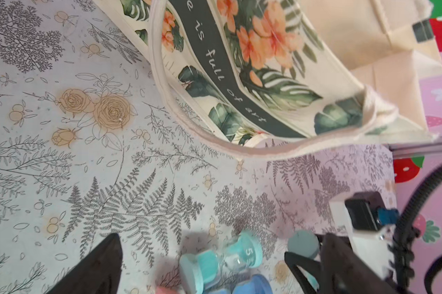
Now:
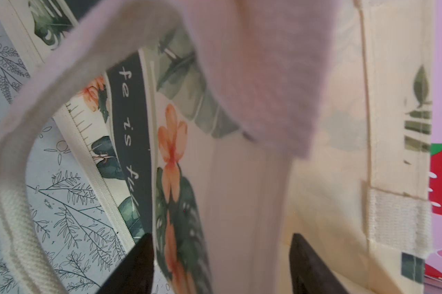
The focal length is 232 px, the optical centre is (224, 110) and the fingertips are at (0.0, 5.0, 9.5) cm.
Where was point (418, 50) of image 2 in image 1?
out of view
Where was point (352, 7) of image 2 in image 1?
out of view
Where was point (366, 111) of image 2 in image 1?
out of view
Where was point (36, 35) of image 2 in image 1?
[125, 15]
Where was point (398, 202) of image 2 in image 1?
out of view
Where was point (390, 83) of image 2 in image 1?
out of view
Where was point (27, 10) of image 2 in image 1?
[117, 0]
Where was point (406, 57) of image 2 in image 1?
out of view
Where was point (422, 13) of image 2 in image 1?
out of view
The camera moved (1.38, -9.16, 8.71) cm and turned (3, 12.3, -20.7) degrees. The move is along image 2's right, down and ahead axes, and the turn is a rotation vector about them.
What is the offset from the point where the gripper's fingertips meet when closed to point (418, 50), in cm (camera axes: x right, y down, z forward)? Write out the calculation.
Same point in image 1: out of view, so can't triangulate
Depth by eye ≈ 12.7 cm
Right of the camera ≈ 10.7 cm
Down from the camera ≈ -3.1 cm
Offset = (right, down, depth) - fingertips = (10.7, -3.1, 12.7) - (0.0, 5.0, 9.5) = (10.7, -8.1, 3.2) cm
Is that point where the fingertips would close? no
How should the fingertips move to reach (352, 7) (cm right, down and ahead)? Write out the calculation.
Same point in image 1: out of view, so can't triangulate
Depth by eye ≈ 13.0 cm
Right of the camera ≈ 7.2 cm
Down from the camera ≈ -5.4 cm
Offset = (right, down, depth) - fingertips = (7.2, -5.4, 13.0) - (0.0, 5.0, 9.5) = (7.2, -10.4, 3.5) cm
Is that point where the fingertips would close? no
